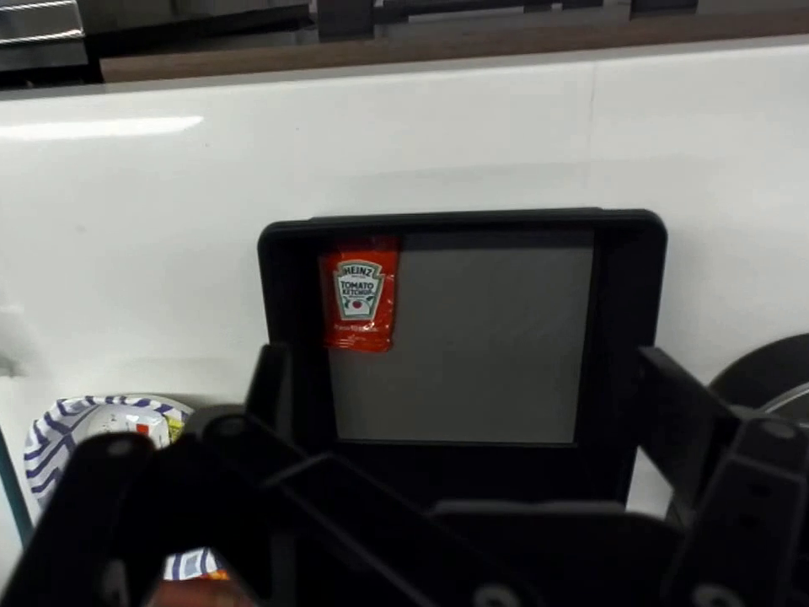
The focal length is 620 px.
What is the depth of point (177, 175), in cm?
31.8
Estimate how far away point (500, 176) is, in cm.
29.6
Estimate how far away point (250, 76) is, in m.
0.309
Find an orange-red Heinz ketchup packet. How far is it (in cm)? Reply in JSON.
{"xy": [362, 264], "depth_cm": 31.9}
